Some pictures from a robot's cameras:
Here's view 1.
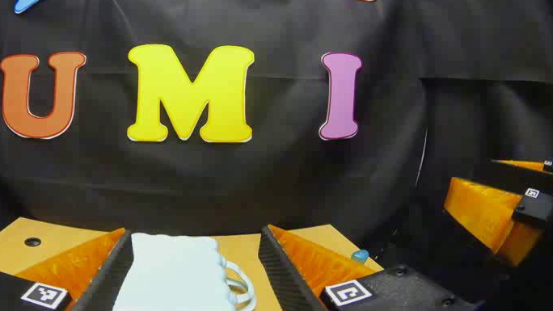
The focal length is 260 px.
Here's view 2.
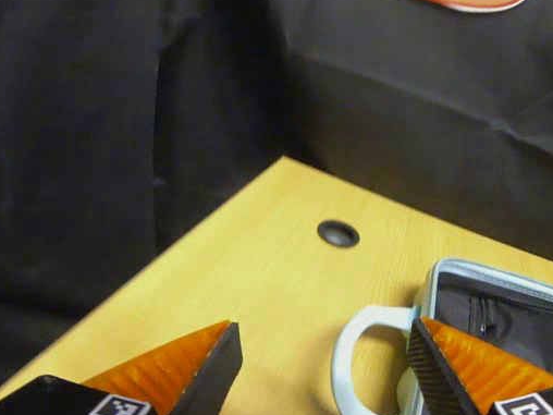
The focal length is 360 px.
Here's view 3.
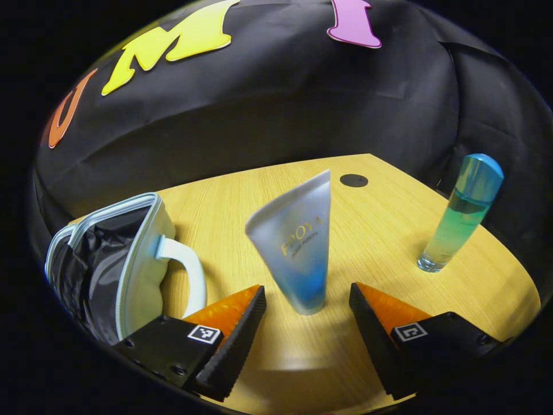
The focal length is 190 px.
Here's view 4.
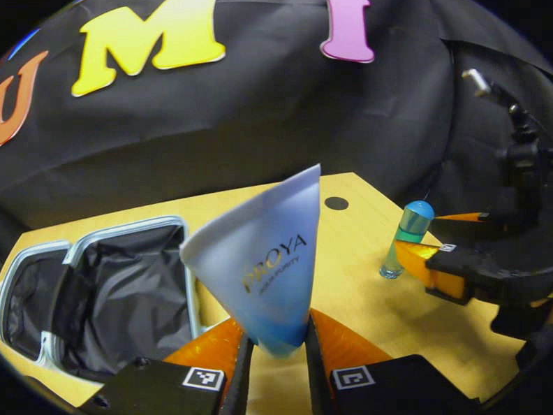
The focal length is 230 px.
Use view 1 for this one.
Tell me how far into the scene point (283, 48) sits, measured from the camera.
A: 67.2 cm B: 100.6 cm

A

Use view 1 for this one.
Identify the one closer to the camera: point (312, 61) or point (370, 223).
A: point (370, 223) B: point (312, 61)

B

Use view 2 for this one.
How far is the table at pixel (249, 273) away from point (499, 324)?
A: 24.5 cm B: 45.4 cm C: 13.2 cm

A

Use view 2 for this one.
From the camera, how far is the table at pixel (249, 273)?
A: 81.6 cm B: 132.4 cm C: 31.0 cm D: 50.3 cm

C

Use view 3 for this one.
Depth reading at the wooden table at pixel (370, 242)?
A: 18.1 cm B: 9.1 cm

A

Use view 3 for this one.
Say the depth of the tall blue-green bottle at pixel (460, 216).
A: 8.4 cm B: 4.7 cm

A

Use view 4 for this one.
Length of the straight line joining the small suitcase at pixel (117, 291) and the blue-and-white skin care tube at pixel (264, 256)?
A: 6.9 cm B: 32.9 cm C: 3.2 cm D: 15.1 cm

B

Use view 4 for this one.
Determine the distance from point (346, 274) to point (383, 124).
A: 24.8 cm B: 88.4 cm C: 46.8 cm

C

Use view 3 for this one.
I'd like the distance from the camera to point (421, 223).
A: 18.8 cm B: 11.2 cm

A

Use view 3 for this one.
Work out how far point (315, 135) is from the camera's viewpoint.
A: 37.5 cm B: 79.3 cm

A

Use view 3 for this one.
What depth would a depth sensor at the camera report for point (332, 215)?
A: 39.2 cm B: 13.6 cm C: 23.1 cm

C

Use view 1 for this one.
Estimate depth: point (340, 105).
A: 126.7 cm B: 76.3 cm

B

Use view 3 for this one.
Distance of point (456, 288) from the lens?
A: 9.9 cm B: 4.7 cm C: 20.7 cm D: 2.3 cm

A

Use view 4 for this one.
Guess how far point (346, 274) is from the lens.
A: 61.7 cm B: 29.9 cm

B

